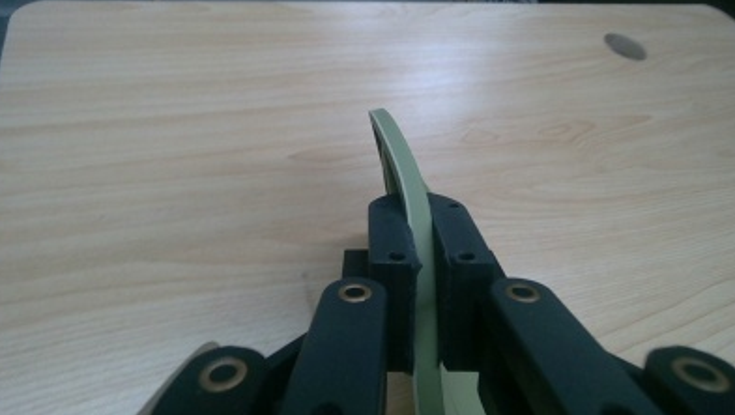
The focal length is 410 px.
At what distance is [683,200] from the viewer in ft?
0.995

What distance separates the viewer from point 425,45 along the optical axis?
361 millimetres

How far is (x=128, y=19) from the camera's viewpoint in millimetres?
307

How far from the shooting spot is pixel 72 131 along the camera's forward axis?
0.238 m

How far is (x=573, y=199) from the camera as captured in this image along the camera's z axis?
0.282 metres

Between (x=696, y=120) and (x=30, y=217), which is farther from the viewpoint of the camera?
(x=696, y=120)

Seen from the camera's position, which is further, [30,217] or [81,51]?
[81,51]

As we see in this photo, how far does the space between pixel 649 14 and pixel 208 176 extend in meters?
0.568

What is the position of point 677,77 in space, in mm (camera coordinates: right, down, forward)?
(325, -136, 418)

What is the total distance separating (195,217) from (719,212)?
0.369 m

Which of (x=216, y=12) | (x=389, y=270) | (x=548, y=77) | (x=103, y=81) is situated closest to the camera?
(x=389, y=270)

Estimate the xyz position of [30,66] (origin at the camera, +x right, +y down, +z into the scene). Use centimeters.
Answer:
(-21.8, -9.1, 26.2)

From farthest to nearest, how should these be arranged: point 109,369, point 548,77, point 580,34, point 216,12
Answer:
point 580,34 > point 548,77 > point 216,12 > point 109,369

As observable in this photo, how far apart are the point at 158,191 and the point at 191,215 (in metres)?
0.025

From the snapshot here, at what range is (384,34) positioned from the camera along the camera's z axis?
14.15 inches

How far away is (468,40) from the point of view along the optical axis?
38.2 cm

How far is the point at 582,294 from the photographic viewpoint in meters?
0.237

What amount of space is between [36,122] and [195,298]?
0.497ft

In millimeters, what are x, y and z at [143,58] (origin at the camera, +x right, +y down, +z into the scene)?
(-158, -105, 285)

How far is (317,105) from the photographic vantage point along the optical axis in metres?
0.290

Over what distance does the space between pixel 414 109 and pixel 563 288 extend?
162 millimetres

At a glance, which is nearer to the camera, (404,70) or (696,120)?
(404,70)

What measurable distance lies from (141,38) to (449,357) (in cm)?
32.2
